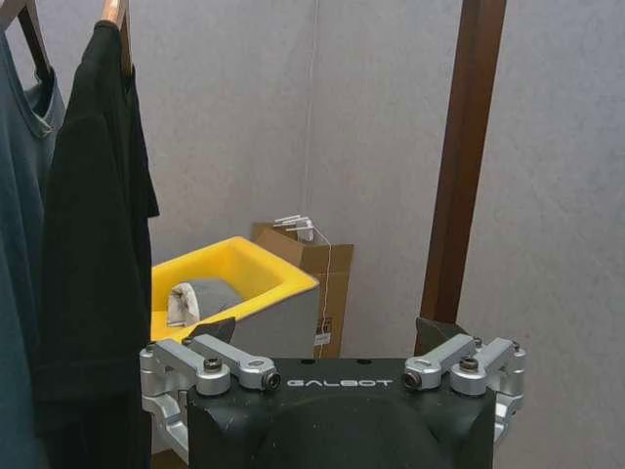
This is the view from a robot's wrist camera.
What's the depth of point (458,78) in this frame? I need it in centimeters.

48.1cm

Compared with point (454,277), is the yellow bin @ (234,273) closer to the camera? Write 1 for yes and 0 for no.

0

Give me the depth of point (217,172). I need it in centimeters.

212.2cm

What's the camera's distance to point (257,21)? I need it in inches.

81.0in

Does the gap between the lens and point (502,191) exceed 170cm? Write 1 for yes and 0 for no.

0

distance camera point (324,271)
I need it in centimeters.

192.2cm

